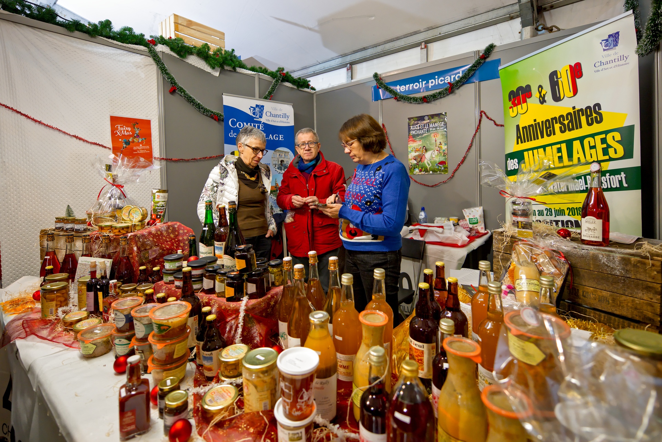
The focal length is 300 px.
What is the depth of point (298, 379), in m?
0.636
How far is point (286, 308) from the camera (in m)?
1.121
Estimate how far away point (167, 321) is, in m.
0.941
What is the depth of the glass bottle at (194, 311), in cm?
117.1
